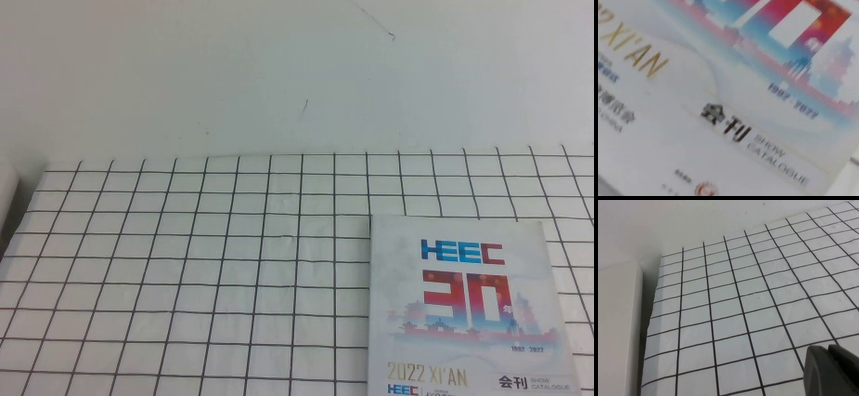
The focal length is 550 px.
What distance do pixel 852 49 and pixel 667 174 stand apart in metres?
0.158

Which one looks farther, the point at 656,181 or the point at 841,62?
the point at 841,62

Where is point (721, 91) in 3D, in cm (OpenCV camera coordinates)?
(-0.4, -0.4, 31.5)

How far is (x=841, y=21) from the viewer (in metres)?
0.377

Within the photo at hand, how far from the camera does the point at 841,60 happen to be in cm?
35.5

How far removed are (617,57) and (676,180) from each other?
0.260 feet

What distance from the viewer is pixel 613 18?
0.321 m

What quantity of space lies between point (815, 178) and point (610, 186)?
0.106 meters

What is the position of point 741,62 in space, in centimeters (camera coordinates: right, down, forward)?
(0.8, -2.1, 33.1)

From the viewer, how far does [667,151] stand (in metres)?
0.283

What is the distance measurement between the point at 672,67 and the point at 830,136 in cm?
9.7

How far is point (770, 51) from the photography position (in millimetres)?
343

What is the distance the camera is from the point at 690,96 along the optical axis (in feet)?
1.005

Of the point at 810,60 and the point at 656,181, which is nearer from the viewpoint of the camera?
the point at 656,181

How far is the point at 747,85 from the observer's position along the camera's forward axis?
0.322 m

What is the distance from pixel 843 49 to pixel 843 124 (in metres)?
0.062

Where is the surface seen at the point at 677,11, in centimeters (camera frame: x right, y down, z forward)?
(-3.1, -5.3, 34.0)

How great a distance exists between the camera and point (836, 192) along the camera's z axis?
307 mm

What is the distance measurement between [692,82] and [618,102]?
45 mm

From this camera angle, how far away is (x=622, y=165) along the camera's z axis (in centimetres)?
27.3
